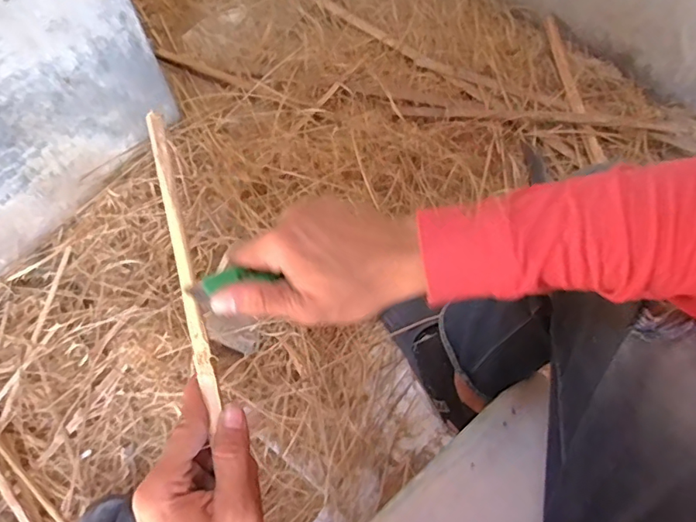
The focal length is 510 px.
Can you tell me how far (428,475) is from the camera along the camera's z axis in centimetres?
58.7

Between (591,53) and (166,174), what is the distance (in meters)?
1.12

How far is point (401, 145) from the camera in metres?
1.00

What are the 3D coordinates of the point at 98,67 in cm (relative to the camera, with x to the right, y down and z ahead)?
(-39.9, -31.0, 82.3)

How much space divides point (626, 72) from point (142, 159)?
1038 mm

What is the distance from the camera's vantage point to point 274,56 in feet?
3.77

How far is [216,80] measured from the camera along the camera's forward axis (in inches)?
44.99

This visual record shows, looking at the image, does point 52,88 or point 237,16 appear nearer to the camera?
point 52,88

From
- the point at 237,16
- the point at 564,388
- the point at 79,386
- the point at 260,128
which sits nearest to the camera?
the point at 564,388

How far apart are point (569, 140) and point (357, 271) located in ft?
2.83

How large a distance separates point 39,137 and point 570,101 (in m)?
0.99

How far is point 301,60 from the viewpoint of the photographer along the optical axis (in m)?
1.13

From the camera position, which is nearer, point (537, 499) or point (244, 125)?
point (537, 499)

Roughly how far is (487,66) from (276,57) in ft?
1.52

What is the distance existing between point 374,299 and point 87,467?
2.351ft

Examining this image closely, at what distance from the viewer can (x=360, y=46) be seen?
3.850 ft

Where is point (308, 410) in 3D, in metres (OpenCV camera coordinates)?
(-0.063, 0.234, 0.807)

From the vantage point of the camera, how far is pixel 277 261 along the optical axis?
1.126ft

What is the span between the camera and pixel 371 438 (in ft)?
2.76

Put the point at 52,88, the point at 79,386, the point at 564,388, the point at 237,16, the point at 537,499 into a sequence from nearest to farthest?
the point at 564,388, the point at 537,499, the point at 52,88, the point at 79,386, the point at 237,16

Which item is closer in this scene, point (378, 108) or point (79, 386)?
point (79, 386)

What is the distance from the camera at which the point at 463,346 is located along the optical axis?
683 mm

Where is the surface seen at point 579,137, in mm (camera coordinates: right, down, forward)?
(464, -248, 1030)
